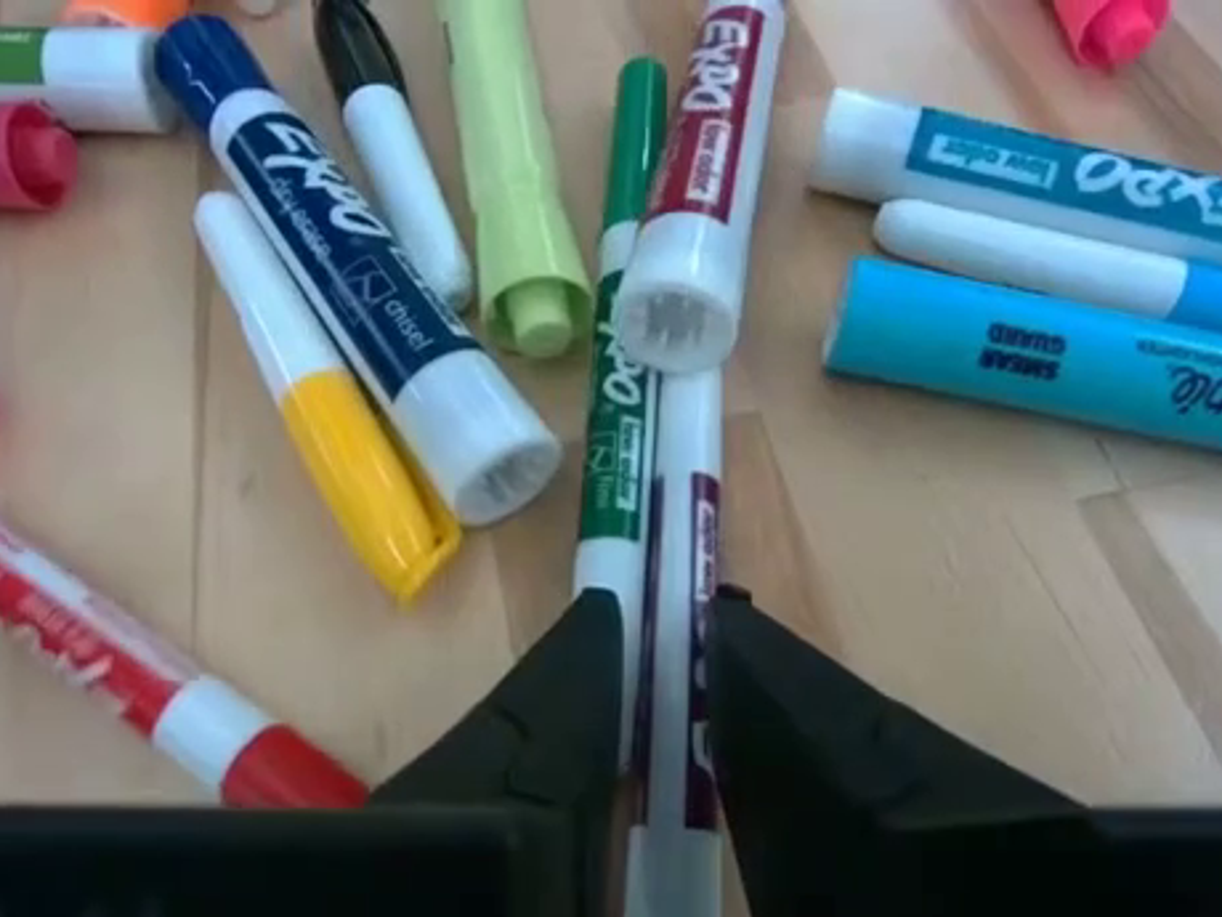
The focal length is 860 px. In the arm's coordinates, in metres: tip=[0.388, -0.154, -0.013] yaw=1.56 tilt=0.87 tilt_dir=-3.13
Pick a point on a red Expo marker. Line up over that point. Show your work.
Red Expo marker: at (702, 160)
Where the gripper would land: (666, 636)
Error right in the image ≈ 0.006 m
Error up in the image ≈ 0.053 m
Image right, in the arm's axes = (cos(yaw), sin(yaw)) = (cos(1.56), sin(1.56)) = (0.011, 1.000)
Image up, in the arm's axes = (-sin(yaw), cos(yaw)) = (-1.000, 0.011)
Move = error right · image right + error up · image up = 0.006 · (0.011, 1.000) + 0.053 · (-1.000, 0.011) = (-0.053, 0.007) m
Goal = tip + move = (0.388, -0.154) + (-0.053, 0.007) = (0.335, -0.147) m
Length of the move = √((-0.053)² + 0.007²) = 0.053 m
Lined up to begin with (within 0.02 m)? 0.053 ≥ 0.02, so no
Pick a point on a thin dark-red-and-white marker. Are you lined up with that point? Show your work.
Thin dark-red-and-white marker: at (668, 506)
Where the gripper would land: (666, 636)
Error right in the image ≈ 0.000 m
Error up in the image ≈ 0.010 m
Image right, in the arm's axes = (cos(yaw), sin(yaw)) = (cos(1.56), sin(1.56)) = (0.011, 1.000)
Image up, in the arm's axes = (-sin(yaw), cos(yaw)) = (-1.000, 0.011)
Move = error right · image right + error up · image up = 0.000 · (0.011, 1.000) + 0.010 · (-1.000, 0.011) = (-0.010, 0.000) m
Goal = tip + move = (0.388, -0.154) + (-0.010, 0.000) = (0.378, -0.154) m
Length of the move = √((-0.010)² + 0.000²) = 0.010 m
Lined up (within 0.02 m)? 0.010 < 0.02, so yes
